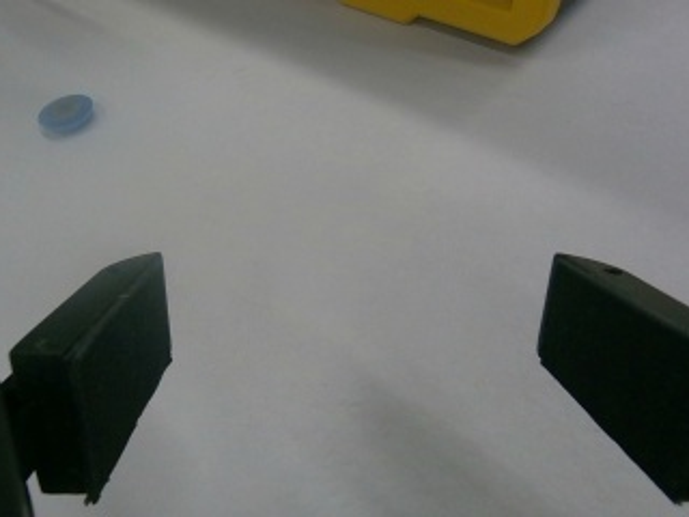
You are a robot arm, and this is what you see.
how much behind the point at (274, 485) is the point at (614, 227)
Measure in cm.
The point at (614, 227) is farther by 5.1cm.

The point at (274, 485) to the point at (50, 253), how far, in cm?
Approximately 13.7cm.

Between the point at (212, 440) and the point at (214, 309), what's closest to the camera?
Going with the point at (212, 440).

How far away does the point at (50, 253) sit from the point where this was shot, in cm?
Depth: 19.1cm.

